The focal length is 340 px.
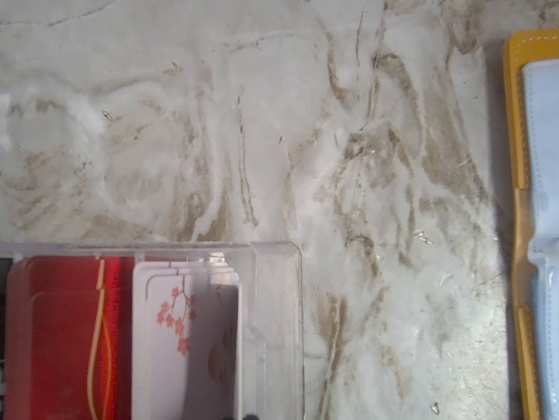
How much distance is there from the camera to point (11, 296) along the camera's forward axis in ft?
0.268

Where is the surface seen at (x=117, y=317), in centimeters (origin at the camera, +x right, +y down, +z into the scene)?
(-5.0, 3.1, 9.6)

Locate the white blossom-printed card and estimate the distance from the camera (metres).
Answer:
[180, 346], 0.096 metres

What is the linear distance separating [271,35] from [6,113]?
0.127 m

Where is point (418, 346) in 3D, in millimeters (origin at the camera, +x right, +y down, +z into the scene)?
(56, 52, 141)

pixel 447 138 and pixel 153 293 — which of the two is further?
pixel 447 138

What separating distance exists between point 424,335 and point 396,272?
0.026 metres

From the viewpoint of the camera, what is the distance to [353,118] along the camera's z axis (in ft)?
0.503

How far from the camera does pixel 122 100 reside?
0.498 feet

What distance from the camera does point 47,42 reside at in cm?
15.5

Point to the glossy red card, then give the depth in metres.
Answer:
[61,346], 0.085 metres

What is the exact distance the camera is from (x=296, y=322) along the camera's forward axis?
137 mm

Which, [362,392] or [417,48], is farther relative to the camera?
[417,48]

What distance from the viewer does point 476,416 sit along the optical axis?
0.453 feet

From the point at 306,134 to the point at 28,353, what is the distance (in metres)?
0.124

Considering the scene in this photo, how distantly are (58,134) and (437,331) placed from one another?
0.601ft

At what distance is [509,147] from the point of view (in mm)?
153

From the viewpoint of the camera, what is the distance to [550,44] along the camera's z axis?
15.1 cm

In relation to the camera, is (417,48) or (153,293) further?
(417,48)

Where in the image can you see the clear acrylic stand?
[276,304]
